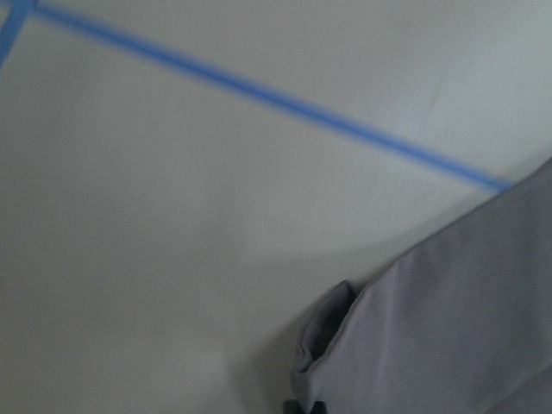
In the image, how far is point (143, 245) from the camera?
0.713ft

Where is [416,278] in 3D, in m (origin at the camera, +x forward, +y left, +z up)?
(0.244, -0.085, -0.042)

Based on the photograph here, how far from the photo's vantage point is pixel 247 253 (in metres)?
0.227

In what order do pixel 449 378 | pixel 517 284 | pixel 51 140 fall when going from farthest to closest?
1. pixel 517 284
2. pixel 449 378
3. pixel 51 140

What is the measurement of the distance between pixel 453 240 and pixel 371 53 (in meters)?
0.138

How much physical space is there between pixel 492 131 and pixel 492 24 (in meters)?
0.090

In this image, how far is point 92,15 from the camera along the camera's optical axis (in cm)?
24.0

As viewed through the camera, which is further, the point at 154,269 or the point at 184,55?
the point at 184,55

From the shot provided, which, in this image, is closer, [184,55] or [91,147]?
[91,147]

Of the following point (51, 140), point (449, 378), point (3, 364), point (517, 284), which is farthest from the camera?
point (517, 284)

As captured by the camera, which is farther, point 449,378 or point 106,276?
point 449,378

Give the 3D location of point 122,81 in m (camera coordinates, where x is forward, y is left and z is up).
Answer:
(0.235, 0.090, 0.075)

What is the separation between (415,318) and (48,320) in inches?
7.95

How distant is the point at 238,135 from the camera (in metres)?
0.243

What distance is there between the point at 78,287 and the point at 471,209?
9.51 inches

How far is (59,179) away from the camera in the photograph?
215mm

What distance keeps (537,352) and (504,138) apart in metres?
0.146

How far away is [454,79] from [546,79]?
0.273 feet

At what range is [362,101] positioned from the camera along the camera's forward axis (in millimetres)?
267

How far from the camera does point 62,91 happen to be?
0.226 metres

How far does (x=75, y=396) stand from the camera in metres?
0.194

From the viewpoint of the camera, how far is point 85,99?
22.8 centimetres

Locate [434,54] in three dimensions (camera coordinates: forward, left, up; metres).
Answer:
(0.288, -0.113, 0.111)
